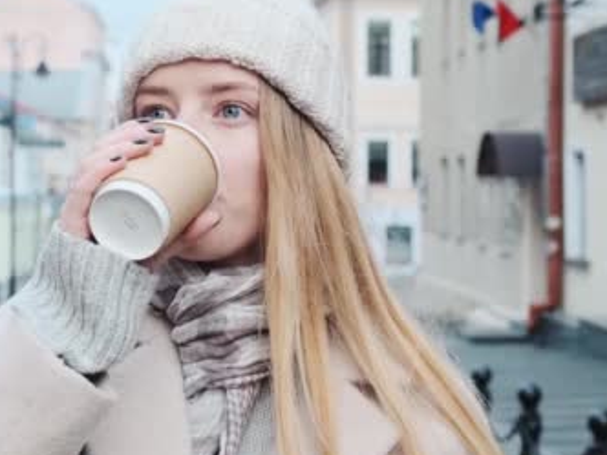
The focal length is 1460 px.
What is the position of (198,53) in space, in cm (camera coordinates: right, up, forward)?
(-16, 26, 215)

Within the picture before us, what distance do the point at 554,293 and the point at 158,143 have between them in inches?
862

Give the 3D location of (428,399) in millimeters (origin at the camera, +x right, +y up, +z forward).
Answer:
(188, -259, 2207)

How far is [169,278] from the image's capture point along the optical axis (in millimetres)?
2217

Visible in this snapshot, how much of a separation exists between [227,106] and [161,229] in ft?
1.17

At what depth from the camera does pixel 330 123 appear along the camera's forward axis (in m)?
2.23

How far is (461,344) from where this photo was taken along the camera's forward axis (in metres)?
24.9

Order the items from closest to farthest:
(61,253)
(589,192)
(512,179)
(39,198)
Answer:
(61,253) → (589,192) → (512,179) → (39,198)

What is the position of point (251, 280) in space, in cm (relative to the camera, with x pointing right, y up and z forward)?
(-8, -8, 218)

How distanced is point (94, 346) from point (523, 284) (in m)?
23.6

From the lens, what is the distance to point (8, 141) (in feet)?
189

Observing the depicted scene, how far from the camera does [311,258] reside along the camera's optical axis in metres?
2.18

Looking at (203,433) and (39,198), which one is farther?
(39,198)

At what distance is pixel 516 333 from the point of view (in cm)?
2462

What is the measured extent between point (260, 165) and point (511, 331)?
23.0 m

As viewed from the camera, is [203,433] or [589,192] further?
[589,192]

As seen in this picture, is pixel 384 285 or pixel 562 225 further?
pixel 562 225

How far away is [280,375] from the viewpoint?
2.10 meters

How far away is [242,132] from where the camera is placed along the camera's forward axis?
7.08 feet

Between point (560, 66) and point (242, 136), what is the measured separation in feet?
70.1

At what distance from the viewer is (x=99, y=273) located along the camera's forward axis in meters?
1.94

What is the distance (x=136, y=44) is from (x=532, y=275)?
905 inches

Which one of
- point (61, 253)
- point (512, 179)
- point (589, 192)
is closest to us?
point (61, 253)
